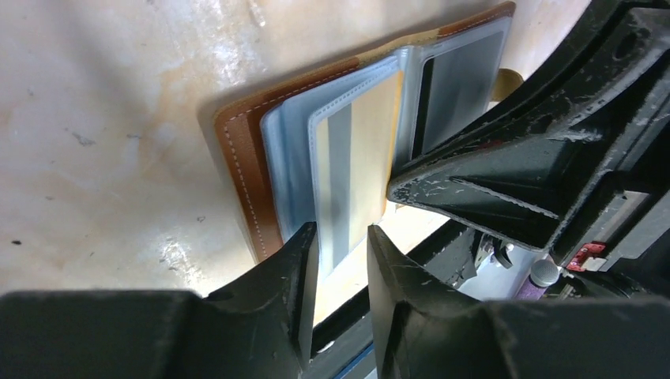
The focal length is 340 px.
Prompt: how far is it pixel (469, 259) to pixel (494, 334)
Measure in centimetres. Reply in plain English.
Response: Pixel (469, 259) and pixel (494, 334) sit about 37.0 cm from each other.

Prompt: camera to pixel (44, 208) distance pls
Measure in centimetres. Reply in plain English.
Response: In this image, the depth of pixel (44, 208) is roughly 8.9 cm.

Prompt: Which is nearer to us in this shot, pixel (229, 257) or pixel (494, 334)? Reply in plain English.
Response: Comparing pixel (229, 257) with pixel (494, 334), the nearer to the camera is pixel (494, 334).

